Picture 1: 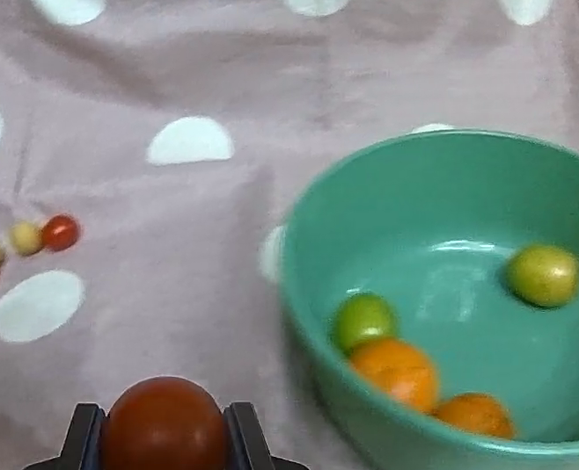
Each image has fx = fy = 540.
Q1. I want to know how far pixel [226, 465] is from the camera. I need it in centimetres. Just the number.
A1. 10.8

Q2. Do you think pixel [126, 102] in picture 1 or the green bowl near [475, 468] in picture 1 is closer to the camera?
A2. green bowl near [475, 468] in picture 1

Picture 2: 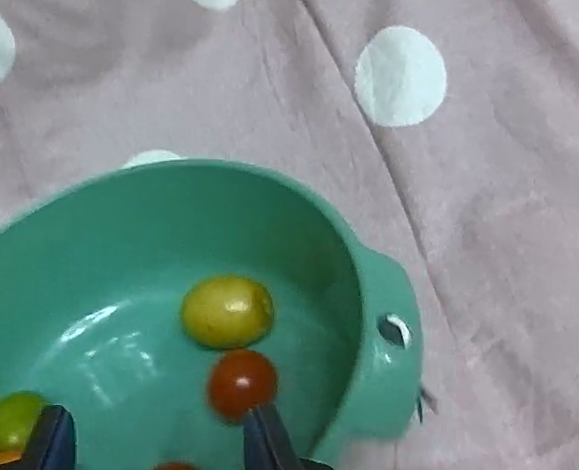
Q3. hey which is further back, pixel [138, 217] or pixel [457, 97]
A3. pixel [457, 97]

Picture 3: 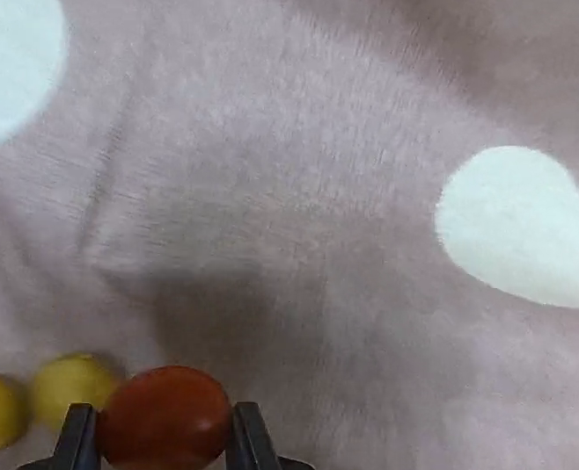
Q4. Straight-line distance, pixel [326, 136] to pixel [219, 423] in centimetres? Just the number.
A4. 10.9

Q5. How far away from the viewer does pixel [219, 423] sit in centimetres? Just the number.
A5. 11.2

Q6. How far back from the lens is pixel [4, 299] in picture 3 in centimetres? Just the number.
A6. 16.8

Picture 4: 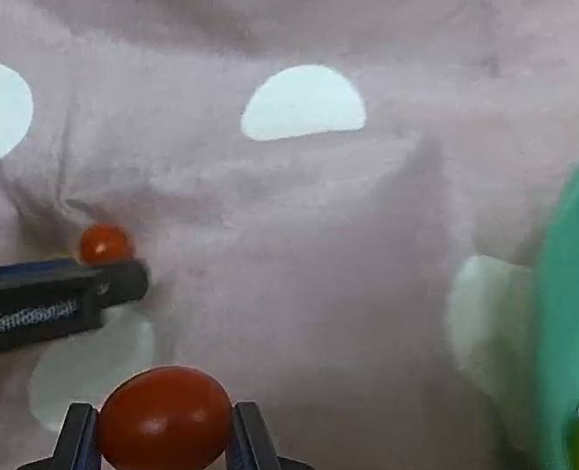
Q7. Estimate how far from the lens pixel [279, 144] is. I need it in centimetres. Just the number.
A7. 27.5

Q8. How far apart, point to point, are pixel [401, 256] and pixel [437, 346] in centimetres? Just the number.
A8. 4.9

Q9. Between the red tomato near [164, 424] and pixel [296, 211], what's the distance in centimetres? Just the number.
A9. 16.1

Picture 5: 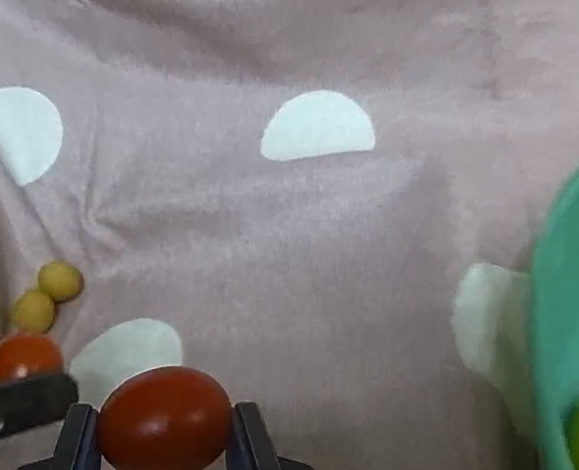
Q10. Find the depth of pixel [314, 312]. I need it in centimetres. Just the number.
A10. 24.5

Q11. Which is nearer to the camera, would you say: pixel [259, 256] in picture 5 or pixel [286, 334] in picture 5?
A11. pixel [286, 334] in picture 5

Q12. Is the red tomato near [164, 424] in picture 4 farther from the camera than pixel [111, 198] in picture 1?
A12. no

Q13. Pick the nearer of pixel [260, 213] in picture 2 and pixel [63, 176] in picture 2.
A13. pixel [260, 213] in picture 2

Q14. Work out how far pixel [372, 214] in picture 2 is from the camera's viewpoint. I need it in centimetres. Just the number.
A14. 34.0

